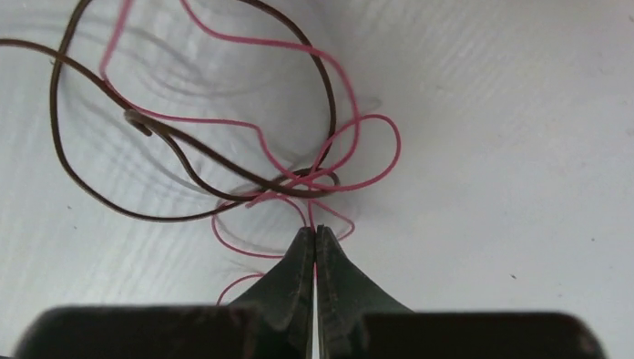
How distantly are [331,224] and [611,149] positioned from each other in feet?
0.352

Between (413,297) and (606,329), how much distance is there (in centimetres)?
13.3

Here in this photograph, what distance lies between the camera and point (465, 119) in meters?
0.130

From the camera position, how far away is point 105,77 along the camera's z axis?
11.3 cm

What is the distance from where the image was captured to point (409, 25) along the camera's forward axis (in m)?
0.109

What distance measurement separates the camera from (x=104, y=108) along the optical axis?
120 millimetres

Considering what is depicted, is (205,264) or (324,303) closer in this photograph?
(324,303)

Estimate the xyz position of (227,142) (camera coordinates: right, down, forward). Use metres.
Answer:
(-0.030, -0.012, 0.130)

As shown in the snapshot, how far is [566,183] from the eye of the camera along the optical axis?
15.2 centimetres

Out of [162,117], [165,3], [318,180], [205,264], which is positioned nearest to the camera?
[165,3]

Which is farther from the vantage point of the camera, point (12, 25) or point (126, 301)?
point (126, 301)

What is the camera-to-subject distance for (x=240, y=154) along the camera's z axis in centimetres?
13.4

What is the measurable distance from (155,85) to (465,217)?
12.5 centimetres

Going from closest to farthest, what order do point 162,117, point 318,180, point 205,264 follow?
1. point 162,117
2. point 318,180
3. point 205,264

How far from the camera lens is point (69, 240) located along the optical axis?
0.507 ft

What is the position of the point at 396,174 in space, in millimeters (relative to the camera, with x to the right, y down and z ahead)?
(29, -2, 143)

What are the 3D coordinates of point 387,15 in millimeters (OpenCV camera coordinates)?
(19, -45, 107)

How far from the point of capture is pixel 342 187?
14.6cm

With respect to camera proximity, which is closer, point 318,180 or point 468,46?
point 468,46

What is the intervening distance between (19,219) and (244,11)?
0.385 feet

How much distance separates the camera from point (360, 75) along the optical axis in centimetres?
11.8

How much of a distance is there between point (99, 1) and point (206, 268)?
0.360 feet

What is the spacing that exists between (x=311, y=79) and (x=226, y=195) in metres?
0.055
